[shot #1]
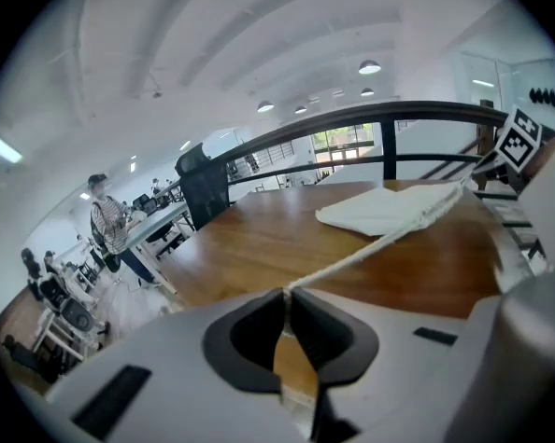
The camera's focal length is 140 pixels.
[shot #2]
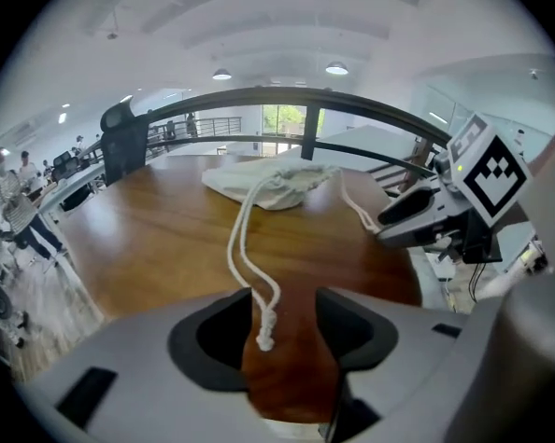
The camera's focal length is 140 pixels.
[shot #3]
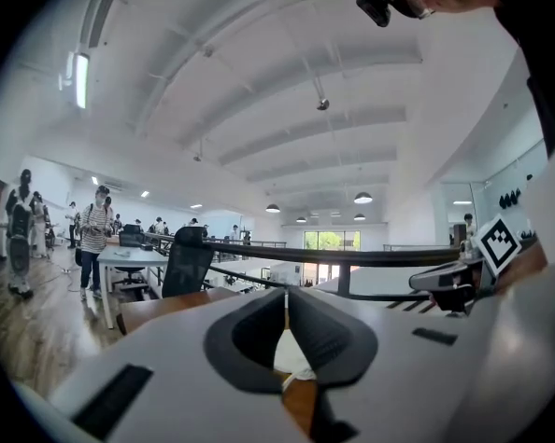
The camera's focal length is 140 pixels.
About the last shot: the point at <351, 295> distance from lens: 59 cm
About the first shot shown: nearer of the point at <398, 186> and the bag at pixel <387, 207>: The bag at pixel <387, 207>
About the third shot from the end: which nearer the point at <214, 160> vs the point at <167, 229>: The point at <214, 160>
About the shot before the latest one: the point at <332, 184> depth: 35 cm
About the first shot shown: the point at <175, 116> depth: 281 cm
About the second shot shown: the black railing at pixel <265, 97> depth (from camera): 46 cm
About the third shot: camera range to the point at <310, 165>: 423 cm
